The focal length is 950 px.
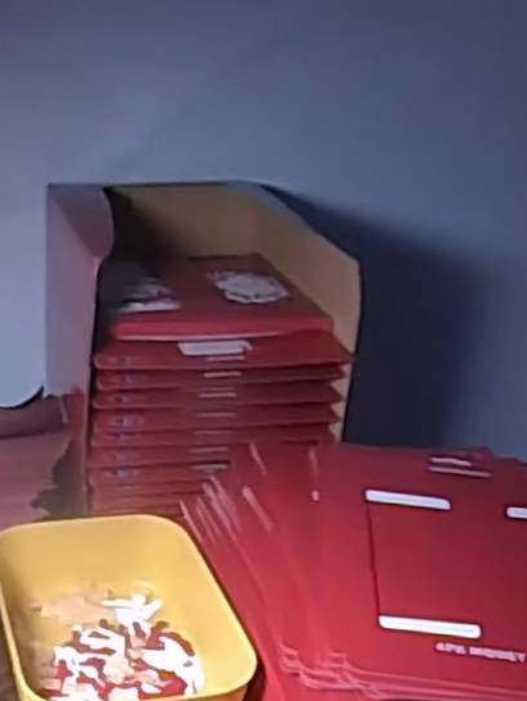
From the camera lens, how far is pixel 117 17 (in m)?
0.912

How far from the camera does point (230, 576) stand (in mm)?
612

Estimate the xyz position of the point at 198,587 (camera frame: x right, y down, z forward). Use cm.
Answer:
(-4.7, 17.2, 67.3)

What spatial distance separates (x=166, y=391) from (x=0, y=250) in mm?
292

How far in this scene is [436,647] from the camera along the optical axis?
0.533 m

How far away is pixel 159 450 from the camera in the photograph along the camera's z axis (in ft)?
2.400

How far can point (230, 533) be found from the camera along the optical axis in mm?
650

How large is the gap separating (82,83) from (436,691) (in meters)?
0.637

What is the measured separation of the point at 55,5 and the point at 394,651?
2.094 feet

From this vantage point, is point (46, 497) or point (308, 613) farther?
point (46, 497)

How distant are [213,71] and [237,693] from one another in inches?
25.61

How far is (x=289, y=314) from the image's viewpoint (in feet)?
2.551

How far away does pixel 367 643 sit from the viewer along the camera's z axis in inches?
20.93

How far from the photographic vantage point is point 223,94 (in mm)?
1003

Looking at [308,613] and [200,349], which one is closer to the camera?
[308,613]

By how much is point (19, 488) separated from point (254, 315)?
0.762 ft

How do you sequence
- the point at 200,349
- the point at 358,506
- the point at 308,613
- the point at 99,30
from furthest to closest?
the point at 99,30 > the point at 200,349 > the point at 358,506 > the point at 308,613

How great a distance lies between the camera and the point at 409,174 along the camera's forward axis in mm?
1210

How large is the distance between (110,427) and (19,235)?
0.292 metres

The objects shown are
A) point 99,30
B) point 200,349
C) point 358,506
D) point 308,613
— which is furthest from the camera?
point 99,30

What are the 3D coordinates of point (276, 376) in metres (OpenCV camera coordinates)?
(0.009, 0.021, 0.744)

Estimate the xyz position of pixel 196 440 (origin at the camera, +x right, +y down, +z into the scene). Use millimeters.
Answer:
(-53, 71, 740)
